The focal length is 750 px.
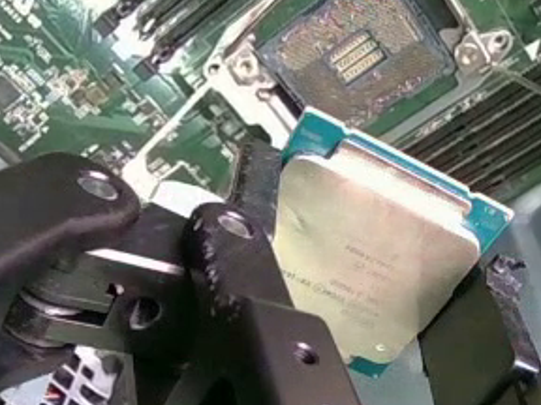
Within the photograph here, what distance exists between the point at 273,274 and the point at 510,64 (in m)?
0.215

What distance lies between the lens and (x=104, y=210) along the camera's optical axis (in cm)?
10.1

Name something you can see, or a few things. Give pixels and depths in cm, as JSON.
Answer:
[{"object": "cpu", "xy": [376, 261], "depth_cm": 14.6}]

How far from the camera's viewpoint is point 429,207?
14.0cm

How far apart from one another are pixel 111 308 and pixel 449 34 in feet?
0.691

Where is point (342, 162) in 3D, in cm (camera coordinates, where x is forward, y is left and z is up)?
(13.9, -1.4, 0.7)

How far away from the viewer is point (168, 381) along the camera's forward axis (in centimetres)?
11.2

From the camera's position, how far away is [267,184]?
0.433 ft

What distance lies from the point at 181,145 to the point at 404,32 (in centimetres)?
10.1

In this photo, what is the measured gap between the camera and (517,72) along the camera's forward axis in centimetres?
28.8

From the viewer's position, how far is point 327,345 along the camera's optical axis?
0.088 metres

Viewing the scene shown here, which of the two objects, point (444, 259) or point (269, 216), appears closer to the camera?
point (269, 216)

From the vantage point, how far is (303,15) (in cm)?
28.2

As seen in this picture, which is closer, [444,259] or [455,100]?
[444,259]

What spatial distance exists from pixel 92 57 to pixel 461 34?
0.141m

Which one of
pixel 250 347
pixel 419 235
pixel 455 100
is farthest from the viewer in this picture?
pixel 455 100

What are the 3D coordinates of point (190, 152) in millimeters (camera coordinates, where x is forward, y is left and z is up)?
(316, 33, 20)

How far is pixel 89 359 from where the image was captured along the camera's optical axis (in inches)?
15.28
